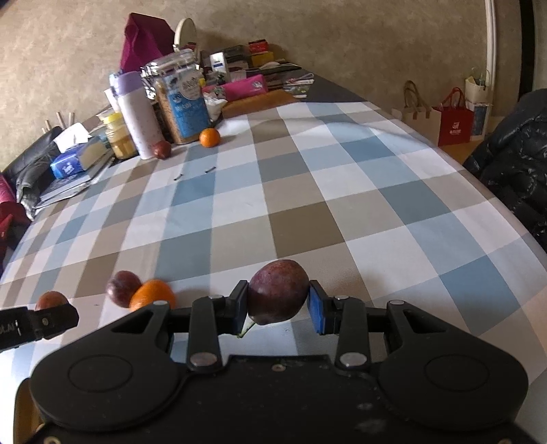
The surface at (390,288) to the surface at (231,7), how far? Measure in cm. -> Roughly 160.8cm
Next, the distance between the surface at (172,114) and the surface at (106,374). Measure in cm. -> Roughly 48.8cm
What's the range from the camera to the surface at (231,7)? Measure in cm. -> Roughly 105.6cm
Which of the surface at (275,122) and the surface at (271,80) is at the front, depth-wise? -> The surface at (275,122)
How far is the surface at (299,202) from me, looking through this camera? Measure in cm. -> Roughly 27.9cm
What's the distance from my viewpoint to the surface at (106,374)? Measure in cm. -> Roughly 4.2cm
